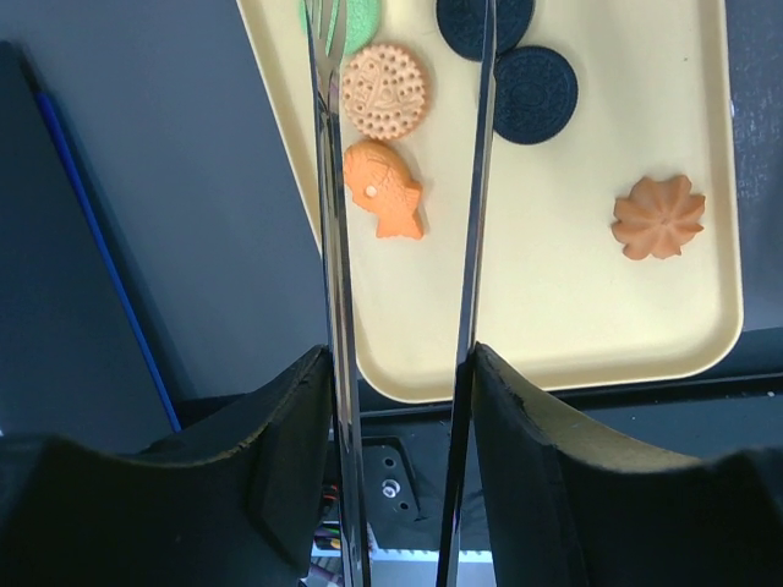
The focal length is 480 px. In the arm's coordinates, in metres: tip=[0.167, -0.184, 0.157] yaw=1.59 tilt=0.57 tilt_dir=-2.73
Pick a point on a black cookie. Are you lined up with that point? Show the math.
Black cookie: pixel (536, 91)
Going straight down, the gripper lands at: (461, 245)
Error right in the picture ≈ 0.036 m
Error up in the picture ≈ 0.082 m
Picture right, in the arm's axes = (cos(yaw), sin(yaw)) = (cos(1.59), sin(1.59)) = (-0.019, 1.000)
Picture up, in the arm's axes = (-sin(yaw), cos(yaw)) = (-1.000, -0.019)
Move = error right × picture right + error up × picture up = 0.036 × (-0.019, 1.000) + 0.082 × (-1.000, -0.019) = (-0.083, 0.034) m
Target = tip + move = (0.167, -0.184) + (-0.083, 0.034) = (0.084, -0.150) m
Distance to move = √((-0.083)² + 0.034²) = 0.090 m
Lined up (within 0.02 m)? 0.090 ≥ 0.02, so no
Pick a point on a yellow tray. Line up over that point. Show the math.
Yellow tray: pixel (578, 314)
Going straight down, the gripper lands at: (461, 245)
Error right in the picture ≈ 0.070 m
Error up in the picture ≈ -0.038 m
Picture right, in the arm's axes = (cos(yaw), sin(yaw)) = (cos(1.59), sin(1.59)) = (-0.019, 1.000)
Picture up, in the arm's axes = (-sin(yaw), cos(yaw)) = (-1.000, -0.019)
Move = error right × picture right + error up × picture up = 0.070 × (-0.019, 1.000) + (-0.038) × (-1.000, -0.019) = (0.037, 0.071) m
Target = tip + move = (0.167, -0.184) + (0.037, 0.071) = (0.204, -0.113) m
Distance to move = √(0.037² + 0.071²) = 0.080 m
Lined up before the move (within 0.02 m)? 0.080 ≥ 0.02, so no
